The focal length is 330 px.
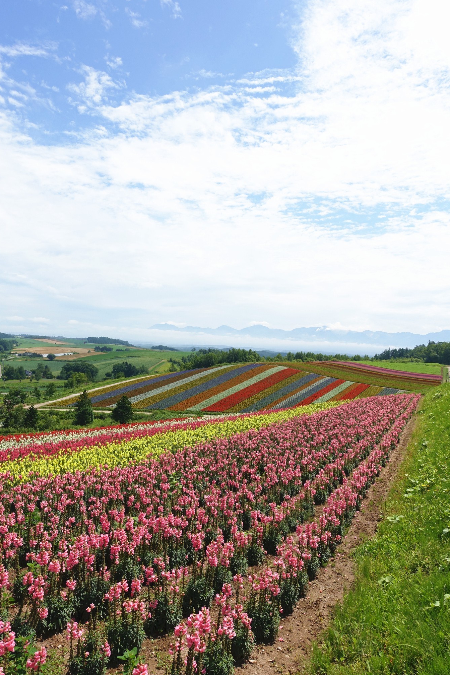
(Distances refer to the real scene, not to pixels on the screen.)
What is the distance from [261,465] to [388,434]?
951 centimetres

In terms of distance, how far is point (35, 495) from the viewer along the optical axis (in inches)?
491

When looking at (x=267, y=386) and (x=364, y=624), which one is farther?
(x=267, y=386)

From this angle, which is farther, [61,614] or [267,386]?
[267,386]

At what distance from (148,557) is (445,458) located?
1144 cm

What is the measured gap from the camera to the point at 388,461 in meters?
17.7

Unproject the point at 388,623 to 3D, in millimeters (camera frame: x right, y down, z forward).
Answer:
(2886, 5090, 5872)

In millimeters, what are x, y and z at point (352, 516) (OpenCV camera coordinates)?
(4439, 6275, 11531)

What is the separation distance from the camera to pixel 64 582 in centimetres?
782

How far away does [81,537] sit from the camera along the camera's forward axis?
25.5ft

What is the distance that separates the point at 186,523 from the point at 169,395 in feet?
133

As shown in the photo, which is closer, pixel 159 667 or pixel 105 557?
pixel 159 667

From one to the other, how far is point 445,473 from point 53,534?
39.9ft

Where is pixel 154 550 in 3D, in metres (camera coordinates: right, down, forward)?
(-1.90, 5.83, 9.01)

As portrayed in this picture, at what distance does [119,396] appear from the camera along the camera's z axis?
164ft

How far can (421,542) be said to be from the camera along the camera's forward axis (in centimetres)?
805

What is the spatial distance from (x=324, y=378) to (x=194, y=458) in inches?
1779

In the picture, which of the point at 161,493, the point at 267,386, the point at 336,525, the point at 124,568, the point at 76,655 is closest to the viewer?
the point at 76,655

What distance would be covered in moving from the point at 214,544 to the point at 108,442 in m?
15.2

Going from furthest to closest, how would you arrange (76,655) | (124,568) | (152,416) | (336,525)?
(152,416), (336,525), (124,568), (76,655)

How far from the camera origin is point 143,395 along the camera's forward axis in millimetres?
49499

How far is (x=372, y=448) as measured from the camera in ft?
63.7

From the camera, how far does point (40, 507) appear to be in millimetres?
11796
